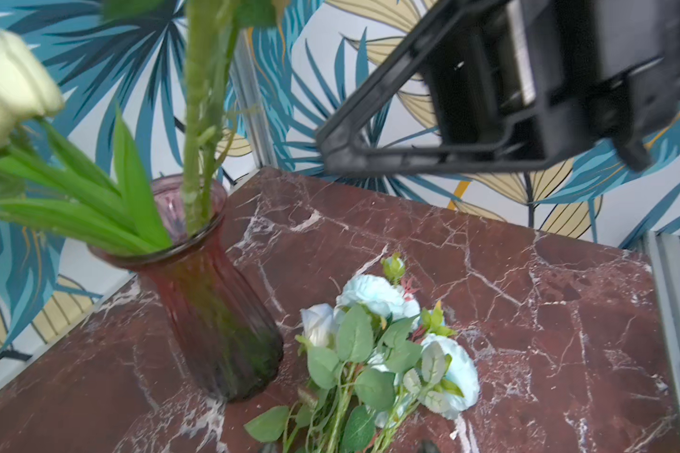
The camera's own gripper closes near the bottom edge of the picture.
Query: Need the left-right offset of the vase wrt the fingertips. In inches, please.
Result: 4.4 left
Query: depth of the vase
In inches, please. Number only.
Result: 11.4
